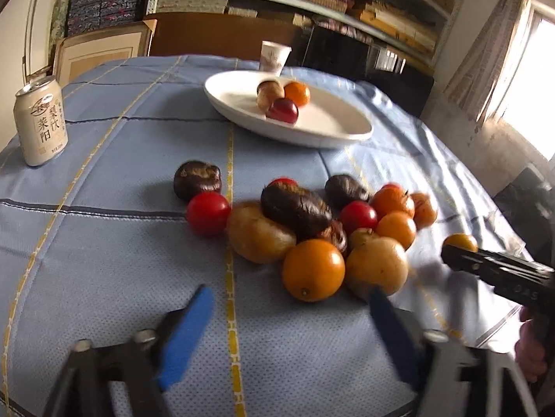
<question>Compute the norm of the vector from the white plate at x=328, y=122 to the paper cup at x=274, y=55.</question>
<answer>Roughly 0.265 metres</answer>
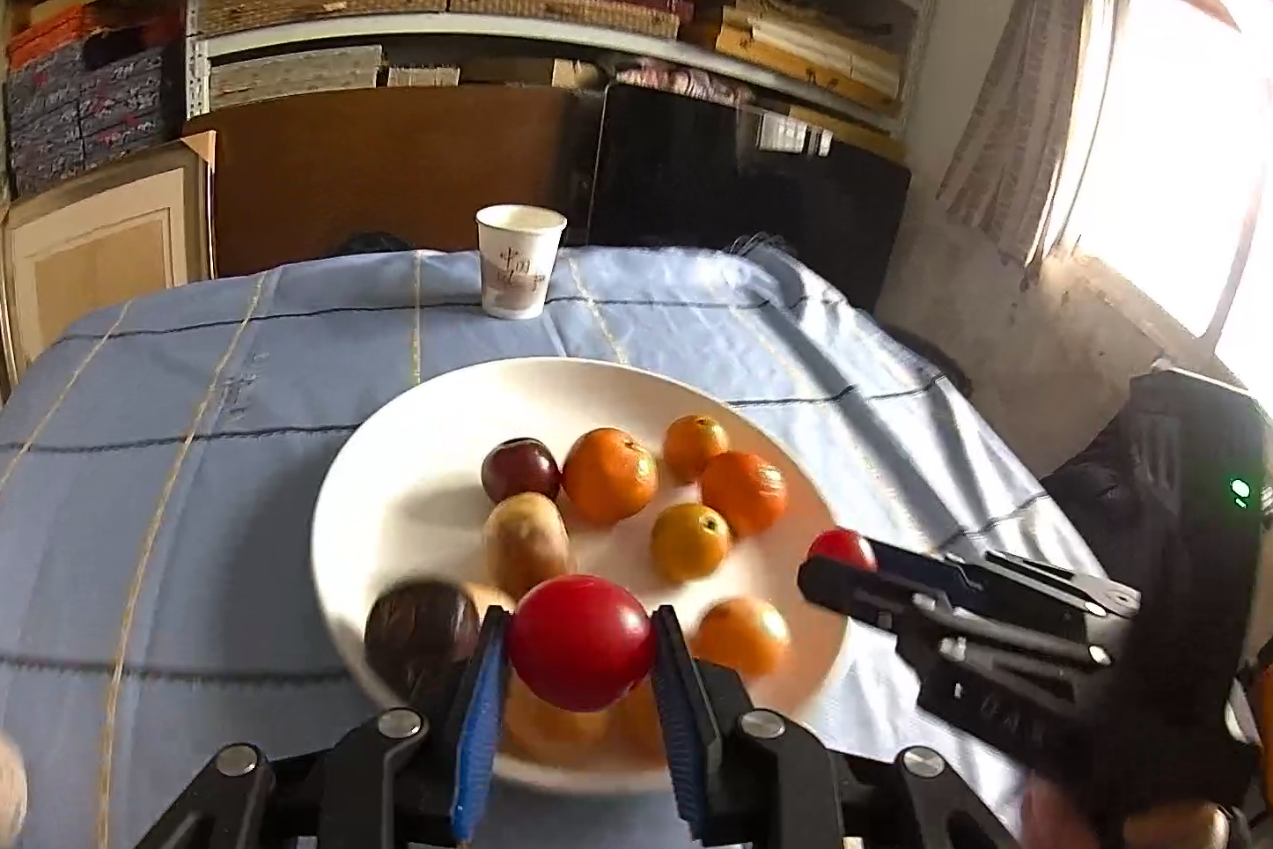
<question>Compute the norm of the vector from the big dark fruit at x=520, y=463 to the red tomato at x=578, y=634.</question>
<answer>Roughly 0.155 metres</answer>
